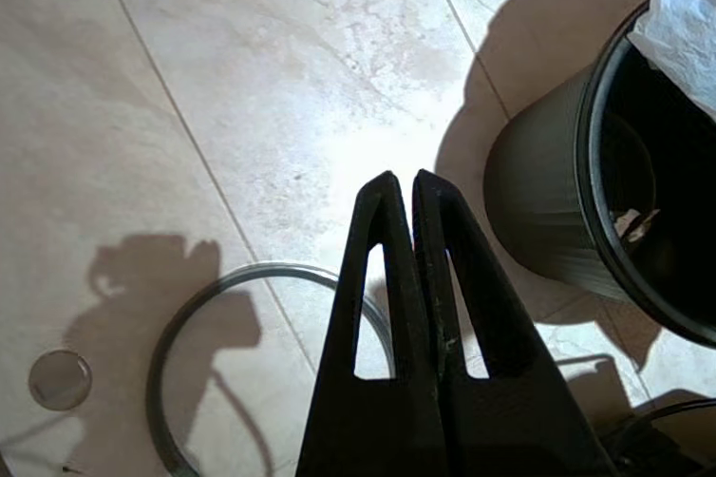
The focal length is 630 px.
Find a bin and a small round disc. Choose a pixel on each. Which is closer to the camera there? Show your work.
Bin: at (541, 192), depth ~ 49.0 cm
Small round disc: at (59, 379), depth ~ 61.1 cm
Depths: 49.0 < 61.1
Closer: bin
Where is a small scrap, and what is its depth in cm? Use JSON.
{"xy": [632, 220], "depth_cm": 64.8}
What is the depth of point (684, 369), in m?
0.684
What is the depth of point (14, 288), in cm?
60.9
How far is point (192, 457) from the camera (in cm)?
62.4
